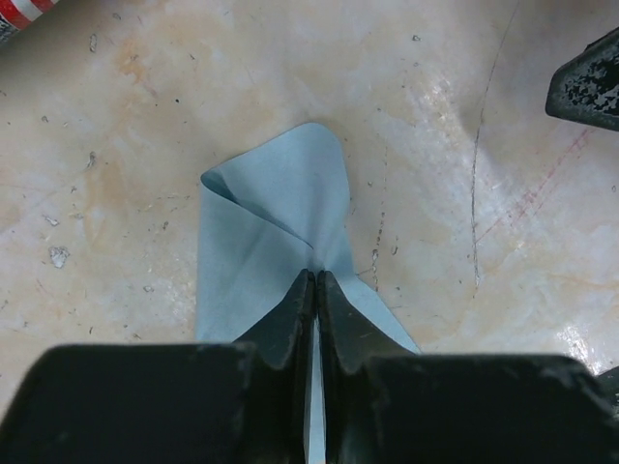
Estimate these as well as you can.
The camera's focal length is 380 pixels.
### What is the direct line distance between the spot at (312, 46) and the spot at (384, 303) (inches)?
around 4.0 inches

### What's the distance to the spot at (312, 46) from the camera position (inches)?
around 5.4 inches

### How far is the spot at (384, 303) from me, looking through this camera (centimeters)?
around 15.4 centimeters

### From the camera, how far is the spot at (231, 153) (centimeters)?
around 14.4 centimeters

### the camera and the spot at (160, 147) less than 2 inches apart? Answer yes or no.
no

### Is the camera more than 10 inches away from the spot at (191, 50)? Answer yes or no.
no

